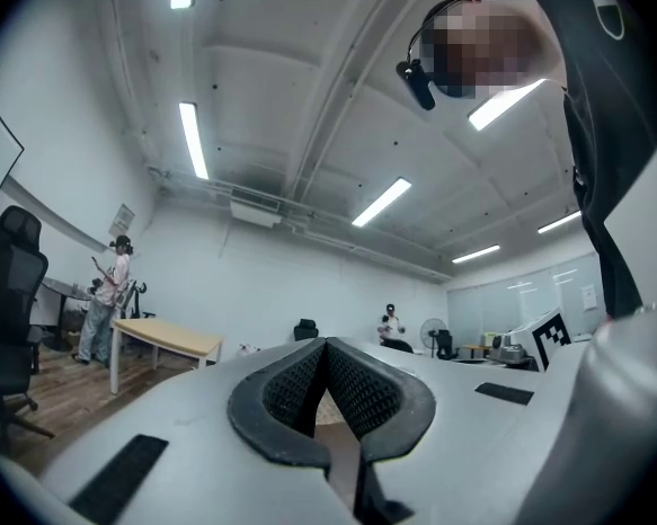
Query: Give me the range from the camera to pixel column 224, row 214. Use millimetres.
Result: Around 3243 mm
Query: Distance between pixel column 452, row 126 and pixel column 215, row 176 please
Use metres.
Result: Around 4.172 m
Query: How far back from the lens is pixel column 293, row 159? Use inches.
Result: Around 93.5 in
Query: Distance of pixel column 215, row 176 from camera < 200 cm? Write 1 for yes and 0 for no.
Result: 0
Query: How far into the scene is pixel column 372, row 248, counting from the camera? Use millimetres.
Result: Around 4232 mm
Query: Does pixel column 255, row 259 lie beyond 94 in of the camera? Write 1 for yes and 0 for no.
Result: 1
